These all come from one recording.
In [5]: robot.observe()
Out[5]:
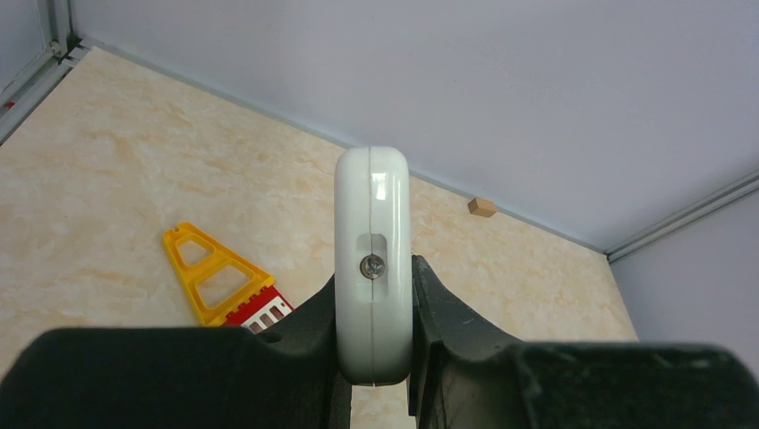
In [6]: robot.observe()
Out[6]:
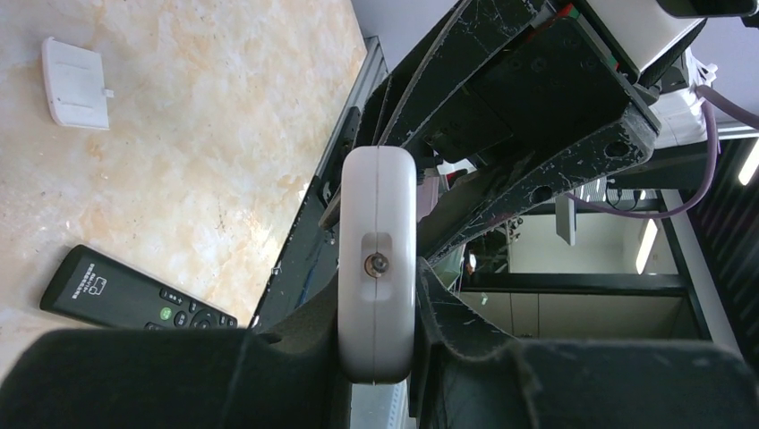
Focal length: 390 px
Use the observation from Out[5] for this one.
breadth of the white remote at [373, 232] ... 0.6 inches
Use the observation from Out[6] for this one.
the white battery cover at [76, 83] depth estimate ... 9.2 inches
